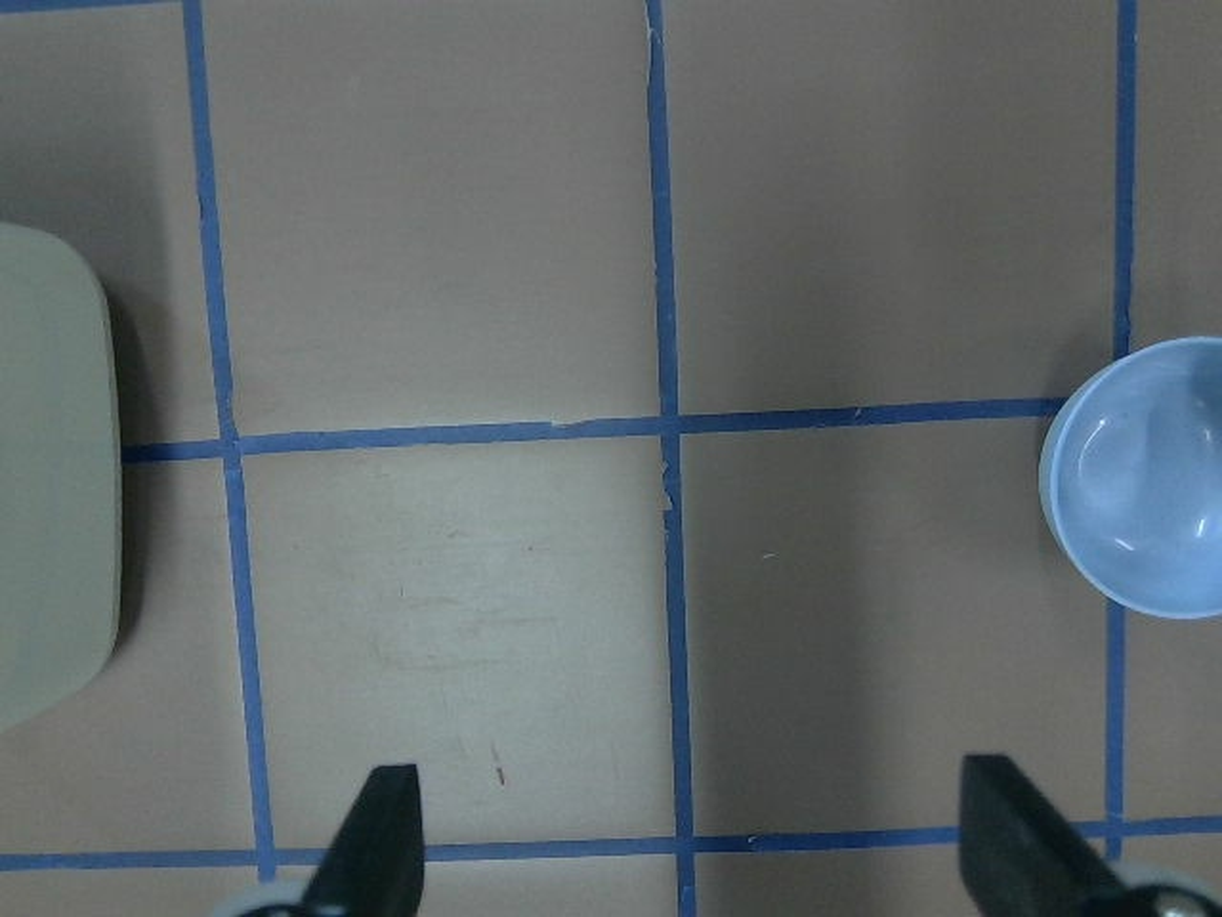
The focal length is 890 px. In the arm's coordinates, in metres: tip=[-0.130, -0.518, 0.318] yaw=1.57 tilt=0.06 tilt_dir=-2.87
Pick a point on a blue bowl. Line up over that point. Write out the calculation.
Blue bowl: pixel (1146, 478)
Where the gripper would land: (653, 533)
Error right in the picture ≈ 0.264 m
Error up in the picture ≈ 0.024 m
Picture right, in the arm's axes = (cos(yaw), sin(yaw)) = (cos(1.57), sin(1.57)) = (0.001, 1.000)
Picture up, in the arm's axes = (-sin(yaw), cos(yaw)) = (-1.000, 0.001)
Move = error right × picture right + error up × picture up = 0.264 × (0.001, 1.000) + 0.024 × (-1.000, 0.001) = (-0.024, 0.264) m
Goal = tip + move = (-0.130, -0.518) + (-0.024, 0.264) = (-0.154, -0.254) m
Distance to move = √((-0.024)² + 0.264²) = 0.265 m
Lined up already (within 0.02 m)? 0.265 ≥ 0.02, so no
